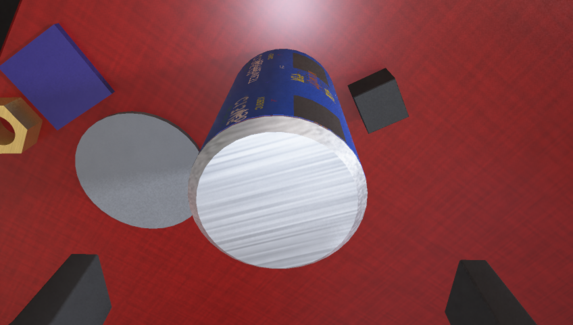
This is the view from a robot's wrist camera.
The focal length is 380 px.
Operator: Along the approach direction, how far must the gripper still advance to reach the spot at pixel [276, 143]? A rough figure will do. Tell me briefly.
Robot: Roughly 3 centimeters ahead of the tips.
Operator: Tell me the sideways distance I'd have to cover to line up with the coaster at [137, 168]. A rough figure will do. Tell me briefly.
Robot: Estimate: 10 centimeters left.
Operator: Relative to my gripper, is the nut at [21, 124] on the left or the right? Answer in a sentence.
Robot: It's left for the nut at [21, 124].
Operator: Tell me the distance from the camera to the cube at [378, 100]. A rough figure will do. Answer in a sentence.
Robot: I'd say 22 centimeters.
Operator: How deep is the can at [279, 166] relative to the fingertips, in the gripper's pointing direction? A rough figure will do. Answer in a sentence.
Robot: It's 3 centimeters.
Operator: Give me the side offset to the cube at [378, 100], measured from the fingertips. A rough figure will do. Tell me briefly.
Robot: Just about 5 centimeters right.
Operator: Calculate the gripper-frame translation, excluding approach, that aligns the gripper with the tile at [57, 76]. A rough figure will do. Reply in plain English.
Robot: 14 centimeters left and 3 centimeters up to line up with the tile at [57, 76].
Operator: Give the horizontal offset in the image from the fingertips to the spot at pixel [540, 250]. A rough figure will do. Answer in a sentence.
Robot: I'd say 20 centimeters right.
